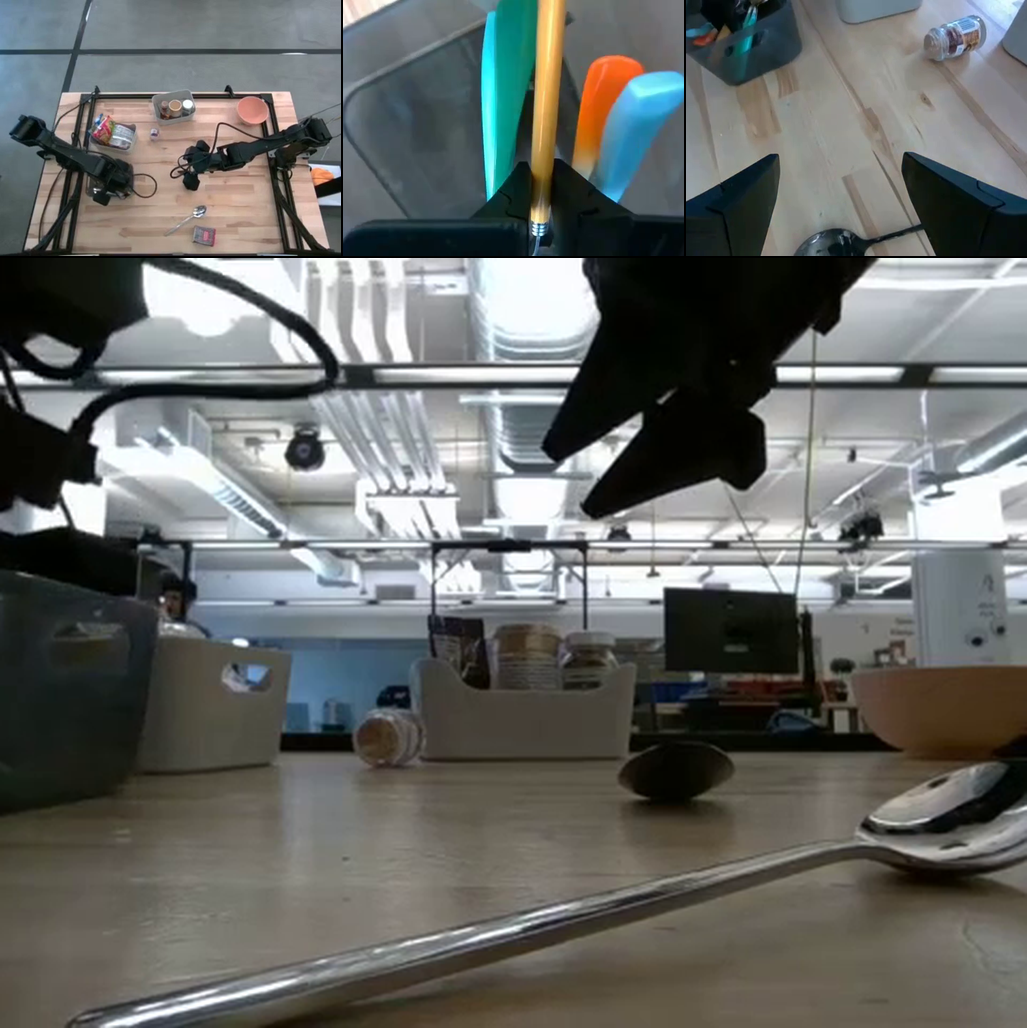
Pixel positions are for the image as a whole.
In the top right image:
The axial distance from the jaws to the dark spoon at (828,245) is 6.0 centimetres.
